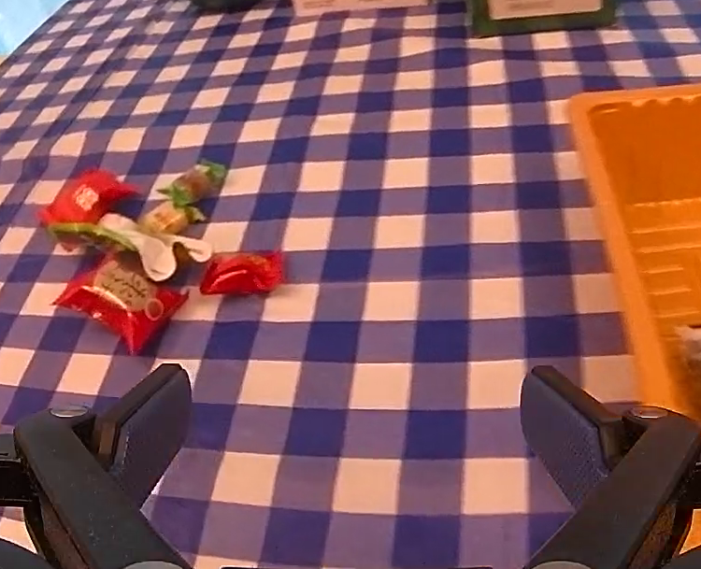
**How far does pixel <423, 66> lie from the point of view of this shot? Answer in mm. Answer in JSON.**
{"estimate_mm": 535}

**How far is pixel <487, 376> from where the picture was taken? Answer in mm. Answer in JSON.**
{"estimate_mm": 333}

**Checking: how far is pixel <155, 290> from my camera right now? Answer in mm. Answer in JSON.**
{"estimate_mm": 388}

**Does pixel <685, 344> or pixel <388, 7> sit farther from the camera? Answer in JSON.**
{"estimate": "pixel <388, 7>"}

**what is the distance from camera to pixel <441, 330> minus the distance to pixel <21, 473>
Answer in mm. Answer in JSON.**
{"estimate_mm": 274}

